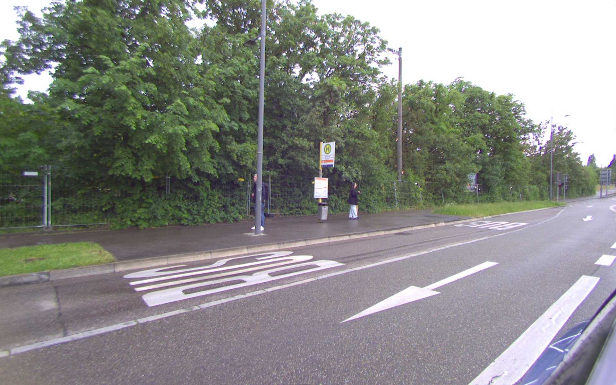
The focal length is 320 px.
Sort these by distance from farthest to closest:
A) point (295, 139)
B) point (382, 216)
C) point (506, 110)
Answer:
point (506, 110) → point (382, 216) → point (295, 139)

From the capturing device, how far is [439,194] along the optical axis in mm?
25966

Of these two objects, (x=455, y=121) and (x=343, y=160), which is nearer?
(x=343, y=160)

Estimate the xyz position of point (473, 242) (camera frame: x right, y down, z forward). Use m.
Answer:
(5.22, 1.58, 9.83)

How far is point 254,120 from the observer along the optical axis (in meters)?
15.8

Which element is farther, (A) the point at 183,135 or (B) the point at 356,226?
(B) the point at 356,226

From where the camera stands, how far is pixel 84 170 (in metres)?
9.98

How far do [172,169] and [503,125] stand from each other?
3514 cm

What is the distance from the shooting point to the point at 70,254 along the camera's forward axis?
664cm

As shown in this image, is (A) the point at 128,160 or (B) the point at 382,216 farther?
(B) the point at 382,216

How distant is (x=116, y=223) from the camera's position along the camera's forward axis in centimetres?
1074

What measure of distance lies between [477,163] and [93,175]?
3372 centimetres

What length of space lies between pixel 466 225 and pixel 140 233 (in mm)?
13325

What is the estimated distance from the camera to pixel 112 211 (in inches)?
444

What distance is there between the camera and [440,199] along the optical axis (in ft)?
84.2

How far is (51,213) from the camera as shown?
33.4ft

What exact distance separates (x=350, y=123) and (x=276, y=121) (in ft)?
16.1

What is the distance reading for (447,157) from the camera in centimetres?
2755

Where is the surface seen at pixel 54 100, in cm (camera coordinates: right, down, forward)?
(-845, -288, 1077)

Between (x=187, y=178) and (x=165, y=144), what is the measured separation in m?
3.39

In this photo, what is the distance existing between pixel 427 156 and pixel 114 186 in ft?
71.0

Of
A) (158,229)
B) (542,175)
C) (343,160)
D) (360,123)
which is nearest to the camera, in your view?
(158,229)

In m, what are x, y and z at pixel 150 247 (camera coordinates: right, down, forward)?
(-3.68, 1.35, 7.63)
